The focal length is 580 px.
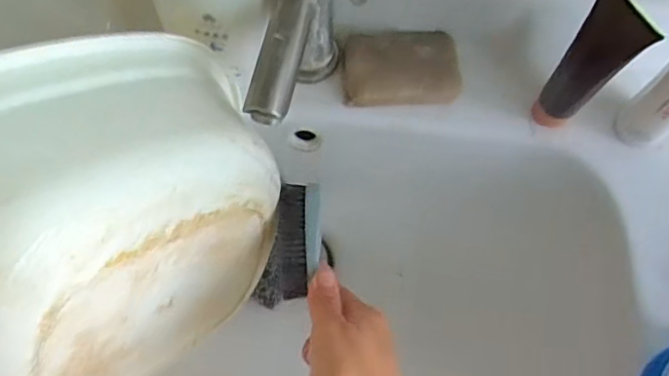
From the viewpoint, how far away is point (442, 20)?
0.522 meters

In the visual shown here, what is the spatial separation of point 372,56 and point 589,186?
20.9 cm

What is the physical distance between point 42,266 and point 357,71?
0.306 metres

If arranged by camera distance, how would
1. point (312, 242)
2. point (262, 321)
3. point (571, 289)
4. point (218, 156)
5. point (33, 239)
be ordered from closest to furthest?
point (33, 239)
point (218, 156)
point (312, 242)
point (571, 289)
point (262, 321)

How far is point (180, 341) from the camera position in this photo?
16.50 inches

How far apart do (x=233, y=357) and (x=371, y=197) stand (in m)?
0.194

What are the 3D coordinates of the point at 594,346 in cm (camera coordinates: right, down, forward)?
(20.5, 12.5, 46.0)

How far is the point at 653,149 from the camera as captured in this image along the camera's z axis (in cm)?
49.8

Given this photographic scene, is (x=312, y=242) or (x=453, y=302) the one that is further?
(x=453, y=302)

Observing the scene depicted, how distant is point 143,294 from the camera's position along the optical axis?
1.154ft

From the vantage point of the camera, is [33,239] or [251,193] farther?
[251,193]

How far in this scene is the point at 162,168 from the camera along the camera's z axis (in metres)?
0.332

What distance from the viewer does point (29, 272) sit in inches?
10.95

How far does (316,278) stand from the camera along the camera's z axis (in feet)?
1.282

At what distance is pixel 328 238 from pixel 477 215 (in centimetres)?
14.4

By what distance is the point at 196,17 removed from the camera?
0.436 m

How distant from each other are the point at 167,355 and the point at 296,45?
236mm

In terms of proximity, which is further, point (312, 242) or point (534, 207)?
point (534, 207)

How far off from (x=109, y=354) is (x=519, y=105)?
1.234 feet

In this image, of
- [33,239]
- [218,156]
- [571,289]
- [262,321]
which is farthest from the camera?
[262,321]

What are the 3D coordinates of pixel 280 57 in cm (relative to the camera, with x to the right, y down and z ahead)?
(-3.7, -8.8, 39.5)

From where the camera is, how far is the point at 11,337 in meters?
0.287

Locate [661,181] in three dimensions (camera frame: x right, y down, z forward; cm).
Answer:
(27.0, -0.5, 48.3)
